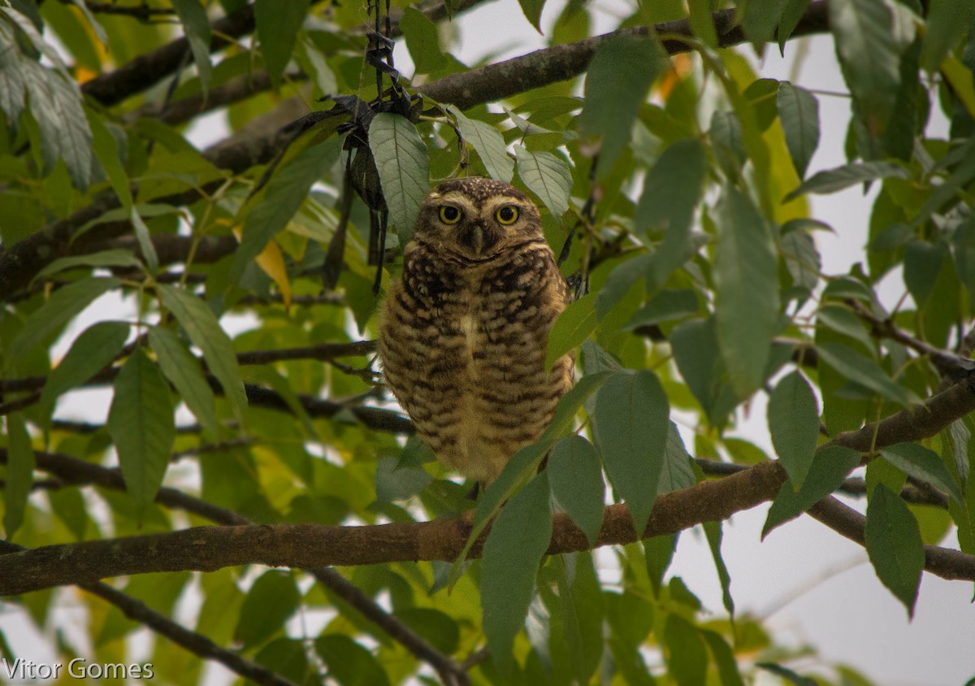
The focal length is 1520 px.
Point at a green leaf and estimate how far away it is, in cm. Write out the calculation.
Pixel: (744, 291)
Edges: (738, 191), (747, 394)
Span in the image = √((747 - 738)² + (394 - 191)²) = 203 px
True span ≈ 11.5 cm
Depth = focal length · true span / span in the image = 1520 · 11.5 / 203 = 86.1 cm
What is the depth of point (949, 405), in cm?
105.6
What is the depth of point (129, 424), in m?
1.22
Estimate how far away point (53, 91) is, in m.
1.23
